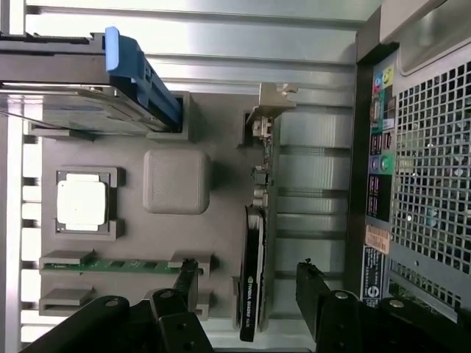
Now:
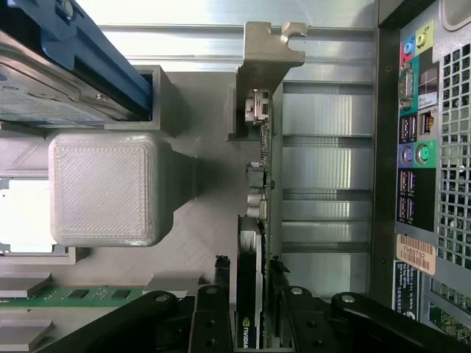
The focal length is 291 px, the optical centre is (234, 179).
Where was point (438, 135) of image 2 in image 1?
[394, 150]
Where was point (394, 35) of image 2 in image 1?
[369, 71]
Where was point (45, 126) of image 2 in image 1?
[95, 133]
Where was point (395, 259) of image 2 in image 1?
[364, 245]
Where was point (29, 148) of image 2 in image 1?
[80, 149]
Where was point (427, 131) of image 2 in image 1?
[388, 146]
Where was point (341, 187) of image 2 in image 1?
[325, 187]
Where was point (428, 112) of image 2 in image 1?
[389, 133]
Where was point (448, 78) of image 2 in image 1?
[401, 109]
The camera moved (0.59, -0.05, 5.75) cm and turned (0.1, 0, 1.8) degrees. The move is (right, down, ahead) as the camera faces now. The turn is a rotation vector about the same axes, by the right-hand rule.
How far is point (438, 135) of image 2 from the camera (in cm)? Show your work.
Same point in image 1: (394, 150)
Lens distortion: small
With the camera's turn undone = (394, 150) rotated by (-0.1, 0, -1.8) degrees = (393, 146)
Disparity in x = 393 − 438 = -45 px
Pixels from centre = 393 − 234 = 159 px
Depth = (focal length × move right − pixels from centre × move ahead) ÷ disparity = (291 × 0.59 − 159 × 5.75) ÷ (-45) = (171.69 − 914.25) ÷ (-45) = -742.56 ÷ (-45) = 16.5 cm
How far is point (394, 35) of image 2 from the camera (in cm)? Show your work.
Same point in image 1: (369, 71)
Lens distortion: small
With the camera's turn undone = (369, 71) rotated by (-0.1, 0, -1.8) degrees = (365, 67)
Disparity in y = 67 − 35 = 32 px
Pixels from centre = 67 − 179 = -112 px
Depth = (focal length × move down − pixels from centre × move ahead) ÷ disparity = (291 × (-0.05) − (-112) × 5.75) ÷ 32 = (-14.55 − (-644)) ÷ 32 = 629.45 ÷ 32 = 19.7 cm
